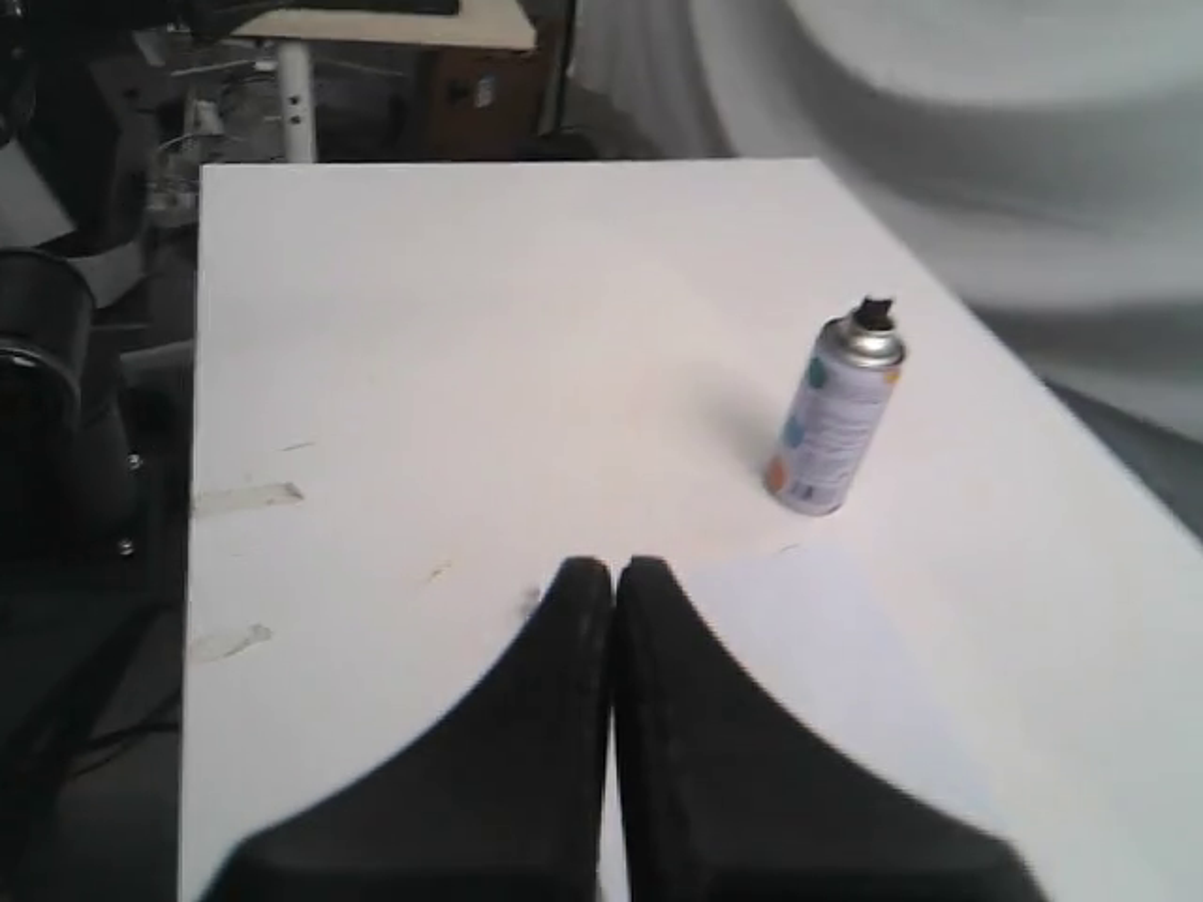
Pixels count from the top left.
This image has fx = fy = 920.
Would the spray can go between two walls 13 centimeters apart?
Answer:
Yes
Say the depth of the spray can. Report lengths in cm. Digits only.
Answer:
57.6
